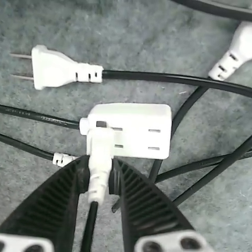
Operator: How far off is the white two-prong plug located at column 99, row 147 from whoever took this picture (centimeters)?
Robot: ~12.9 centimeters
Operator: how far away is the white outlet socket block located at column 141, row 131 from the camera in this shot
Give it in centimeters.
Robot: ~14.3 centimeters
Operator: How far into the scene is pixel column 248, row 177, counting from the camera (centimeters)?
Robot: ~16.7 centimeters
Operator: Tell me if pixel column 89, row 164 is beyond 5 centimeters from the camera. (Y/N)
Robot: Y
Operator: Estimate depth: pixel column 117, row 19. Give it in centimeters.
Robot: ~12.6 centimeters
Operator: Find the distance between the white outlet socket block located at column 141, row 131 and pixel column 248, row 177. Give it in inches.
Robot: ~3.4 inches
